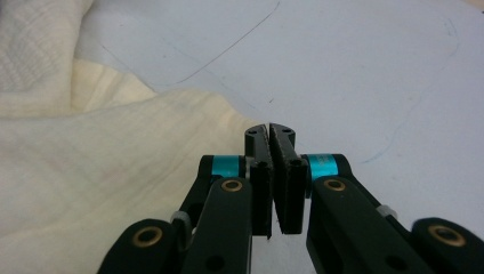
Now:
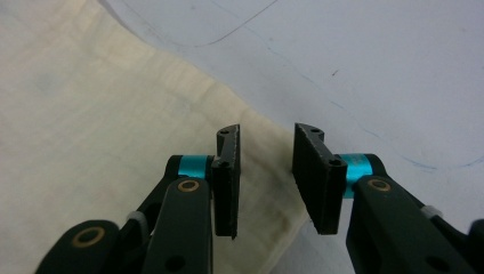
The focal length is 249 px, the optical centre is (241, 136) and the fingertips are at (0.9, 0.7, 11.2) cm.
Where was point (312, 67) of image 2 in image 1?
[254, 97]
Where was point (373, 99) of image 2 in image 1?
[300, 118]
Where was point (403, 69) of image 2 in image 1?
[321, 95]
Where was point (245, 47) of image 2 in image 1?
[205, 84]
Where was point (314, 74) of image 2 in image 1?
[256, 102]
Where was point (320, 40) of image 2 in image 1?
[260, 77]
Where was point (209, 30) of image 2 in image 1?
[177, 72]
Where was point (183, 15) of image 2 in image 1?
[157, 62]
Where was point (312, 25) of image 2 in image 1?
[254, 66]
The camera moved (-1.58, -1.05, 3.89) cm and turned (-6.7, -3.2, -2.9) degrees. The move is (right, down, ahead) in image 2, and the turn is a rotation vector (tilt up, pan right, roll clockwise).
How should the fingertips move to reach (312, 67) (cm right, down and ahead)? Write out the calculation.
In image 1: (254, 97)
Lens distortion: small
With the camera's turn undone = (254, 97) rotated by (6.7, 3.2, 2.9) degrees = (271, 67)
Shift in x = 271 − 312 = -41 px
Pixels from centre = 271 − 241 = 30 px
Depth = (focal length × move right − pixels from centre × move ahead) / shift = (249 × (-1.58) − 30 × 3.89) / (-41) = (-393.42 − 116.7) / (-41) = -510.12 / (-41) = 12.4 cm
Right of the camera = (x − centre x) × depth / focal length = (312 − 241) × 12.4 / 249 = 3.5 cm
Down from the camera = (y − centre y) × depth / focal length = (67 − 136) × 12.4 / 249 = -3.4 cm
Offset = (right, down, depth) − fingertips = (3.5, -3.4, 12.4) − (0.9, 0.7, 11.2) = (2.6, -4.1, 1.2) cm
If I closed now, would that point be between the fingertips? no
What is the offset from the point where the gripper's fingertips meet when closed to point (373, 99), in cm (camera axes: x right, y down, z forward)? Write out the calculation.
In image 1: (300, 118)
Lens distortion: small
With the camera's turn undone = (300, 118) rotated by (6.7, 3.2, 2.9) degrees = (318, 91)
Shift in x = 318 − 373 = -55 px
Pixels from centre = 318 − 241 = 77 px
Depth = (focal length × move right − pixels from centre × move ahead) / shift = (249 × (-1.58) − 77 × 3.89) / (-55) = (-393.42 − 299.53) / (-55) = -692.95 / (-55) = 12.6 cm
Right of the camera = (x − centre x) × depth / focal length = (373 − 241) × 12.6 / 249 = 6.7 cm
Down from the camera = (y − centre y) × depth / focal length = (99 − 136) × 12.6 / 249 = -1.9 cm
Offset = (right, down, depth) − fingertips = (6.7, -1.9, 12.6) − (0.9, 0.7, 11.2) = (5.8, -2.6, 1.4) cm
If I closed now, would that point be between the fingertips? no
